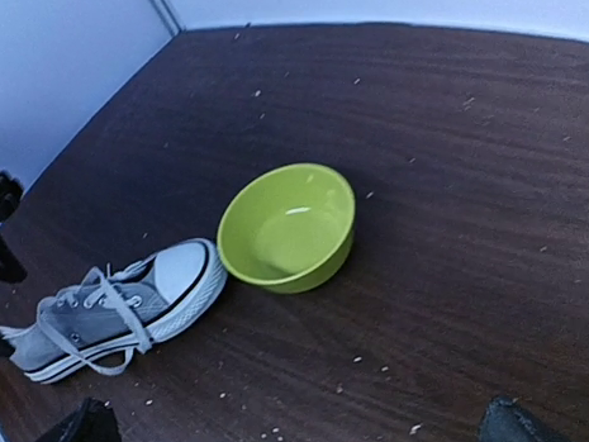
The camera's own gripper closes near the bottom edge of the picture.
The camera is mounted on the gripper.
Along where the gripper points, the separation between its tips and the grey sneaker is 20.6 centimetres.
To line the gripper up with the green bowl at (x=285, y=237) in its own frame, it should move 0.7 centimetres left and 9.1 centimetres down.
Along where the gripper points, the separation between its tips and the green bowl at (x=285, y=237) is 26.4 centimetres.
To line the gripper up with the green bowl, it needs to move 0.7 centimetres left.
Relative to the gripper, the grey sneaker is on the left.
